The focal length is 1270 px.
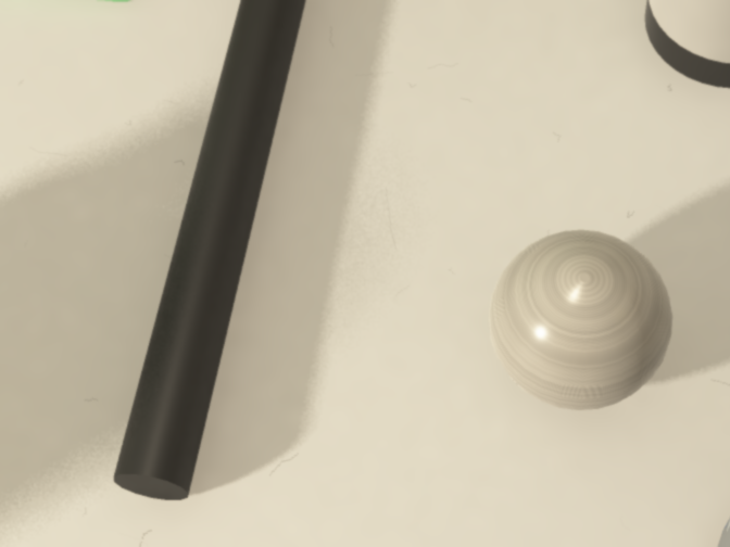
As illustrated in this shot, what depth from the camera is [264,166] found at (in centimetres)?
45.9

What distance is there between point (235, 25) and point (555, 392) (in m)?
0.193

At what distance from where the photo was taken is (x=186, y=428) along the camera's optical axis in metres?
0.406

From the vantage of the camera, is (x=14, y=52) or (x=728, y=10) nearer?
(x=728, y=10)

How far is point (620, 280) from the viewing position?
1.246ft

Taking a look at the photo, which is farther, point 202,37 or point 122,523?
point 202,37

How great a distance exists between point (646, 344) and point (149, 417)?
156mm

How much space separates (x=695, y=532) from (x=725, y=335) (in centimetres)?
6.9

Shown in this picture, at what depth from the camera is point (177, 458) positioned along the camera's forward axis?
402 mm

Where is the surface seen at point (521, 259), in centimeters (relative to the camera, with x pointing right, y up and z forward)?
(4.8, 0.4, 39.5)

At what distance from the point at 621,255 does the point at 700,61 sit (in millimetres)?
115

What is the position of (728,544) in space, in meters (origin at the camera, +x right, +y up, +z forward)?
(0.103, -0.077, 0.365)

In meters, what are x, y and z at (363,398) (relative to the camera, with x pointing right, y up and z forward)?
(-0.001, -0.042, 0.429)

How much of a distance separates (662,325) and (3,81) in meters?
0.279

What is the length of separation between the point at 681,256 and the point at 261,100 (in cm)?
15.9

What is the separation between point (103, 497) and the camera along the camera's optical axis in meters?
0.421

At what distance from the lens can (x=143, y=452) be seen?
39.9 cm

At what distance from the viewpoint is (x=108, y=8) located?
20.44 inches

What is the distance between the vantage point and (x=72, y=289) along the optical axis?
459mm

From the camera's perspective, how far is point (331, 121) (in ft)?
1.584
